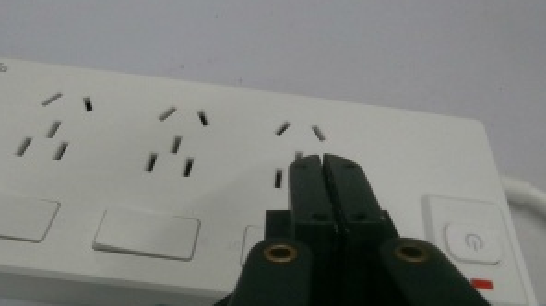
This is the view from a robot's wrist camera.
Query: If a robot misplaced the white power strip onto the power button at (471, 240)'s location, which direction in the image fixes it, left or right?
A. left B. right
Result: A
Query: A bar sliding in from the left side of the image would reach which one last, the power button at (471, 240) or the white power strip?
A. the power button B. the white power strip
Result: A
